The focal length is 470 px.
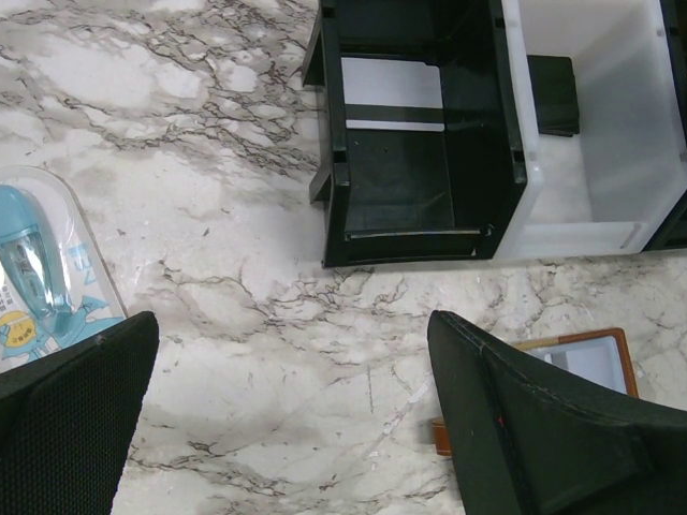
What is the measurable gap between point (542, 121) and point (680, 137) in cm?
9.4

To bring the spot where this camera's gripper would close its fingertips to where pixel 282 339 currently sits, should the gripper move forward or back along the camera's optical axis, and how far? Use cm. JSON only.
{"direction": "forward", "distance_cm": 16.7}

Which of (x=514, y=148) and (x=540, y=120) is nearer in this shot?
(x=514, y=148)

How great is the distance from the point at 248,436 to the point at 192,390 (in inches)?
1.87

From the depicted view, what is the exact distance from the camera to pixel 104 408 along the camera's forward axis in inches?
4.17

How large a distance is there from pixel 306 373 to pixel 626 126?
0.967 feet

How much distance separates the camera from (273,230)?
1.068 feet

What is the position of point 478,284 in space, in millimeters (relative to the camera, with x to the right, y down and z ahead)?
(101, 21, 356)

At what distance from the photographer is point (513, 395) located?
3.57 inches

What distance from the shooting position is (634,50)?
34.3 centimetres

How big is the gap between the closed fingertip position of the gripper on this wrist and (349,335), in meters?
0.183

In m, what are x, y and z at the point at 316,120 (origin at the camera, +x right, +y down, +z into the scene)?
(-0.021, -0.101, 0.346)

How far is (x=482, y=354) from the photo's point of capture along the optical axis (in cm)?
10.7

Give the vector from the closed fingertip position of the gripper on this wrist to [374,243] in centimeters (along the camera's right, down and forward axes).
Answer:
(3.5, -2.9, 14.2)

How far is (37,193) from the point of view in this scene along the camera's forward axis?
289 millimetres

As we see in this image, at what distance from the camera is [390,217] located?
346mm

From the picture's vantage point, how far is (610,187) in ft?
1.215

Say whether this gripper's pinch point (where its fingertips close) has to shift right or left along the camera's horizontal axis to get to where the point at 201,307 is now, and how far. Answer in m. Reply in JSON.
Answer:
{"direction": "left", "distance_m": 0.079}

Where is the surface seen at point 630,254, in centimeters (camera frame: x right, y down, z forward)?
(23.4, -0.2, 39.2)

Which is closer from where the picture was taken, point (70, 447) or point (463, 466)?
point (70, 447)

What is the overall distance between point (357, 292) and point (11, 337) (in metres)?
0.225

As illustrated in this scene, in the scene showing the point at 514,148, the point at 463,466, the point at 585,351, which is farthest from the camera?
the point at 585,351

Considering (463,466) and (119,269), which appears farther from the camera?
(119,269)

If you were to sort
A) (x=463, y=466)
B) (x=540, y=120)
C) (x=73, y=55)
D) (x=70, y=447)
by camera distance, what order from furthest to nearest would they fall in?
(x=540, y=120), (x=73, y=55), (x=463, y=466), (x=70, y=447)

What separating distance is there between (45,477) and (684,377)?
45.1cm

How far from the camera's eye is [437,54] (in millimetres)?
365

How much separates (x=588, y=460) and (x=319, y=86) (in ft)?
1.073
